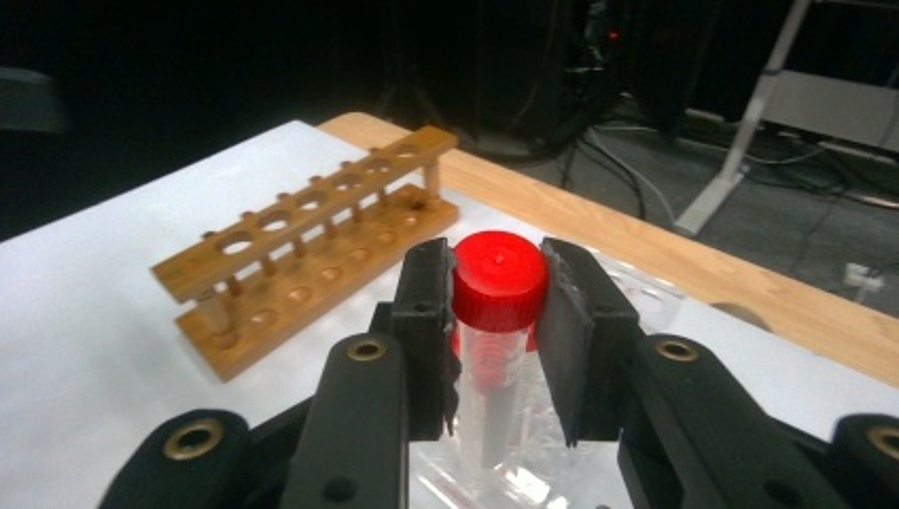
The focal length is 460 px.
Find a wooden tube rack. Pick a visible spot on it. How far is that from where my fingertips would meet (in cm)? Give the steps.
Where the fingertips would meet: pixel (485, 280), depth ≈ 11.2 cm
Wooden tube rack: pixel (270, 270), depth ≈ 36.2 cm
Forward = object depth - fingertip depth = 36.2 - 11.2 = 25.0 cm
Right of the fingertips ≈ -14.9 cm
Down from the fingertips ≈ 0.7 cm
Total distance = √(forward² + right² + down²) = √(25.0² + (-14.9)² + 0.7²) = 29.1 cm
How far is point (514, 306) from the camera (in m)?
0.084
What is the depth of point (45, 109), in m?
0.207
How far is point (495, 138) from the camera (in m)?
1.740
